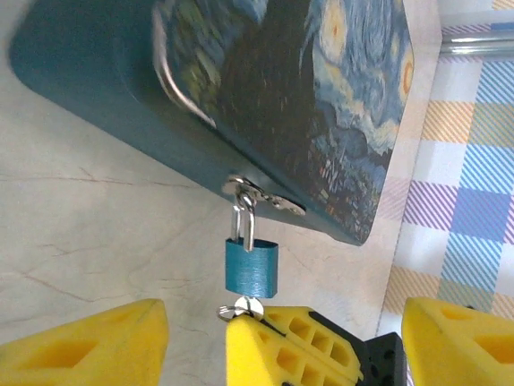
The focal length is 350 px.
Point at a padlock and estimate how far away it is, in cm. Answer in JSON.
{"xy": [252, 259], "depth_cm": 15.5}
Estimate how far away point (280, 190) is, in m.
0.121
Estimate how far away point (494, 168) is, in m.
0.654
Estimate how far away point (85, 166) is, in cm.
13.4
